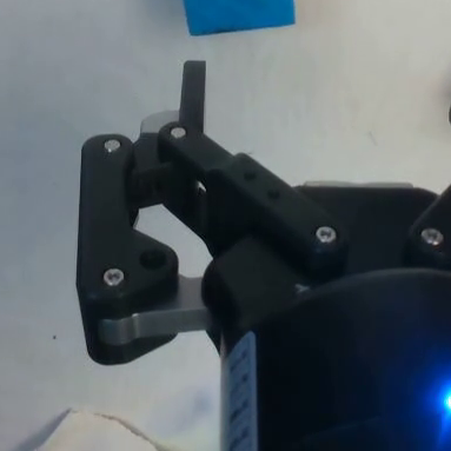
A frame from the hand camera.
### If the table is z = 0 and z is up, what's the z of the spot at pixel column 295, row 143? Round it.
~0.00 m

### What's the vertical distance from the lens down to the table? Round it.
~0.35 m

